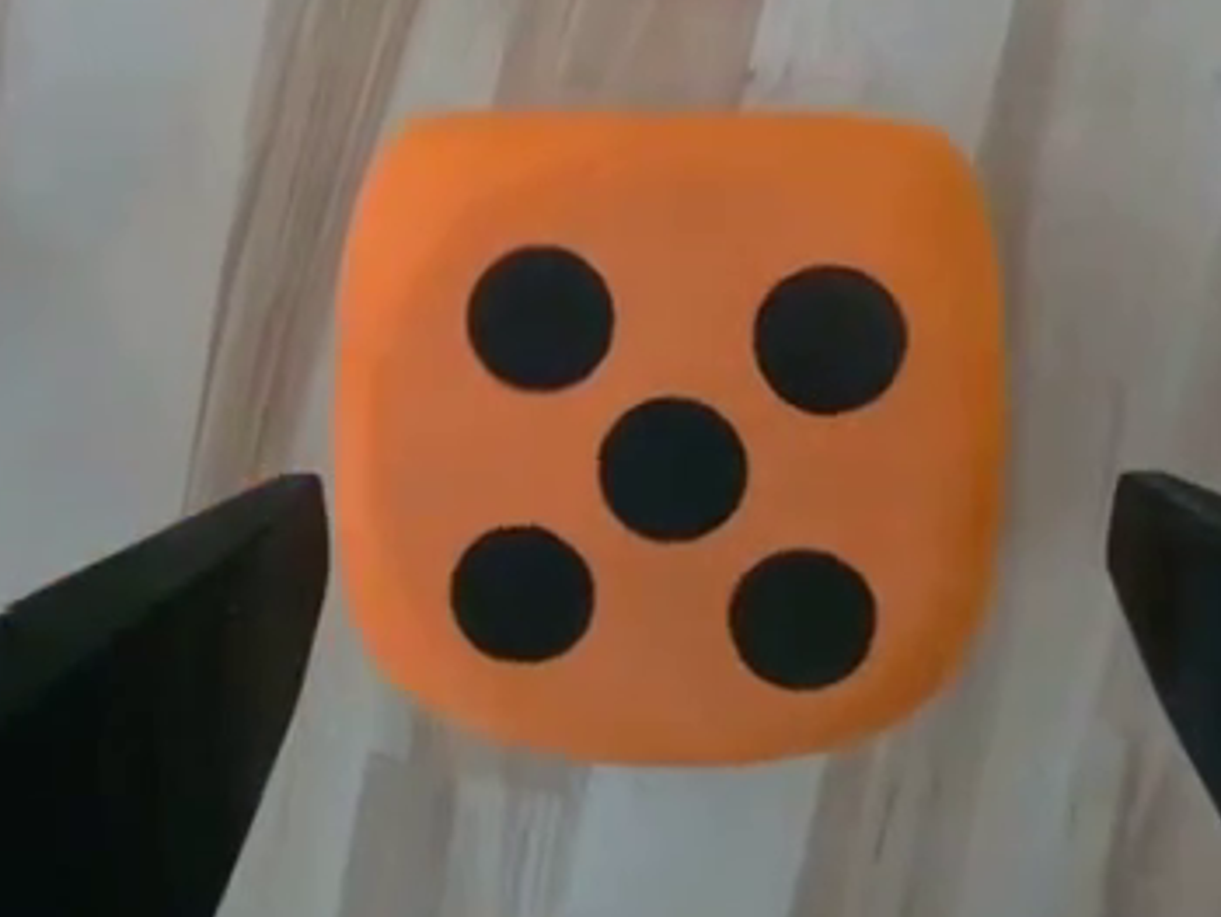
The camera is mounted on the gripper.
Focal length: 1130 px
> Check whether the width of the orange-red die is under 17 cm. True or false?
True
